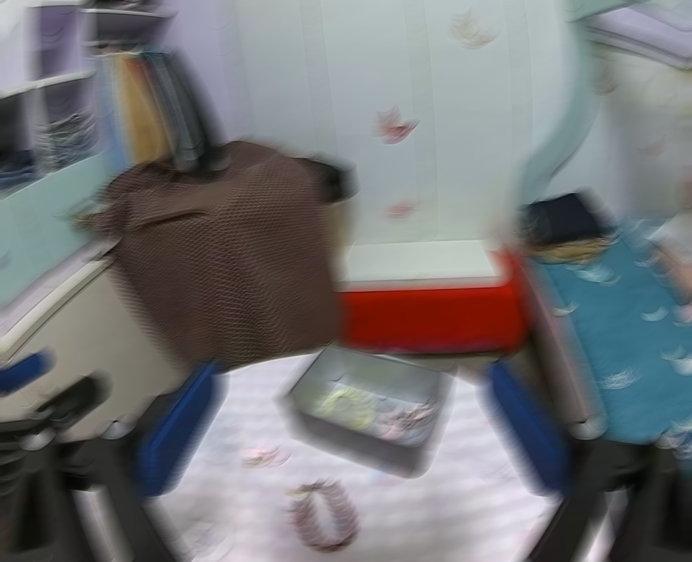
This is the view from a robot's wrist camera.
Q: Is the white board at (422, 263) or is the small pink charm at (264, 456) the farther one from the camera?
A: the white board
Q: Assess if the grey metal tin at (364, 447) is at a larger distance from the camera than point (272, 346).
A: Nope
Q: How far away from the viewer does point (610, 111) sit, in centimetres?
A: I'd estimate 90.5cm.
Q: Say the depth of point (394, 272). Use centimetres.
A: It's 121.5cm away.
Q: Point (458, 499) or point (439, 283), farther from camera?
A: Point (439, 283) is further.
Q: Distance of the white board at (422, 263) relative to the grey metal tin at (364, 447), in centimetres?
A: Looks like 101.8cm.
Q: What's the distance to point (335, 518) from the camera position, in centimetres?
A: Depth: 25.2cm.
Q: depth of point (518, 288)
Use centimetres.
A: 109.6cm, roughly.
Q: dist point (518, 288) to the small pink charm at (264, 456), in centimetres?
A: About 107.1cm.
